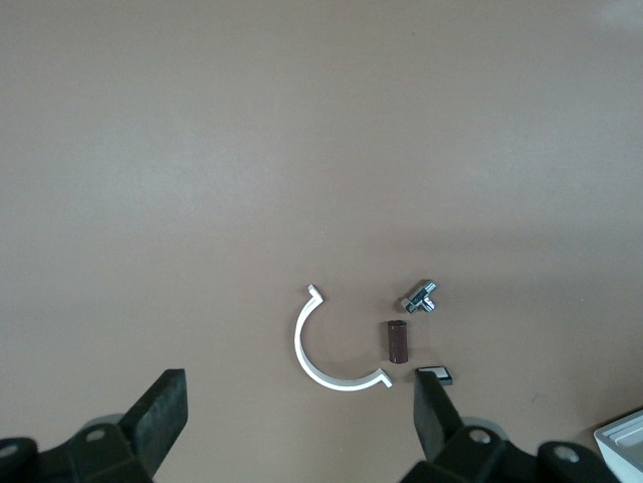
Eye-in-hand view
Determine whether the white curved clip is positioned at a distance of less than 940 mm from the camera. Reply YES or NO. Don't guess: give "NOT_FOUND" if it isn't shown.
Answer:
YES.
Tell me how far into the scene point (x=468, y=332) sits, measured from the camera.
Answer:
~619 mm.
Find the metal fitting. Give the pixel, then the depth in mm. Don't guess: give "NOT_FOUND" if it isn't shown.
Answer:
(x=420, y=299), 593 mm
